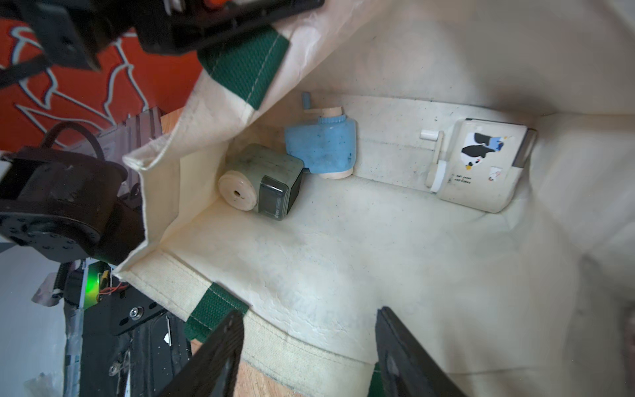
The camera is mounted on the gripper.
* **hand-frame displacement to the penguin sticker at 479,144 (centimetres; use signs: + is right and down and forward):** 15, -4, 14
